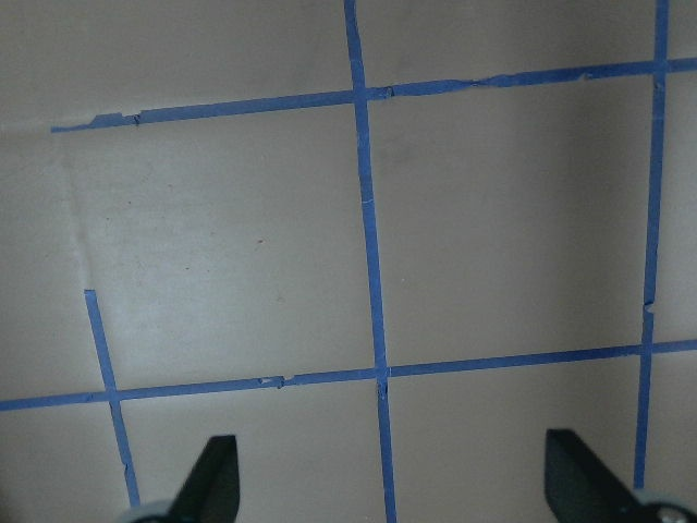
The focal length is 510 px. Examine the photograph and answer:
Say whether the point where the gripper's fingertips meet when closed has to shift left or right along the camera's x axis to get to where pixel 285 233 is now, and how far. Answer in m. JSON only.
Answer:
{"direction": "left", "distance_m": 0.066}

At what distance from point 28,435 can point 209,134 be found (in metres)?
0.33

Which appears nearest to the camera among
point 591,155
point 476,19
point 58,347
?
point 476,19

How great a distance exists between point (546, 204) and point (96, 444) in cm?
45.6

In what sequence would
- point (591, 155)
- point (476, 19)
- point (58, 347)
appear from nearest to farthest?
point (476, 19) < point (591, 155) < point (58, 347)

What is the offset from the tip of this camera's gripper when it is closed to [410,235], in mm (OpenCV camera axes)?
(38, -81, 266)

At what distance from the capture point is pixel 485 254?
0.43 metres

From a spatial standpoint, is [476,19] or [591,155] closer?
[476,19]

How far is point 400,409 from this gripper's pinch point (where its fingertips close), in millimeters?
317

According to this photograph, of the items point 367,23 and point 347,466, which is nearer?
point 367,23

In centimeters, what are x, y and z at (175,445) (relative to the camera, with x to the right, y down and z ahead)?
(-16.2, 16.9, 47.0)

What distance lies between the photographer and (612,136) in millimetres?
407

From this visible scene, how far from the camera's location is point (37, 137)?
403 mm

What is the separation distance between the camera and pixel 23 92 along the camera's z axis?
1.296 ft

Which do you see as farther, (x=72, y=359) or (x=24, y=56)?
(x=72, y=359)

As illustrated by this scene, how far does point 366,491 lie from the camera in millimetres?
488

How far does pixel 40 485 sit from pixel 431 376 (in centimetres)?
38.5

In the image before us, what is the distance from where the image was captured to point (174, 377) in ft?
1.49

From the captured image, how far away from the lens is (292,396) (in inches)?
18.15

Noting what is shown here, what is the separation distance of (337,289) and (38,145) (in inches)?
10.55

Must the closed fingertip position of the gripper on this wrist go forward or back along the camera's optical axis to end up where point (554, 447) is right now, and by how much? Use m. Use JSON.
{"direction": "back", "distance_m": 0.022}

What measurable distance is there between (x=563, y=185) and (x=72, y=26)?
1.334 feet

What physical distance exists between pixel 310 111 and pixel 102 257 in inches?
8.41

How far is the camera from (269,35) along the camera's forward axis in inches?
15.22

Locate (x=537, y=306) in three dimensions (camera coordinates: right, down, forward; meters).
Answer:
(0.164, 0.038, 0.443)

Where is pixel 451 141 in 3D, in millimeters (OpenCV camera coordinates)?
(82, -98, 407)

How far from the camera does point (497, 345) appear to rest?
1.484 ft
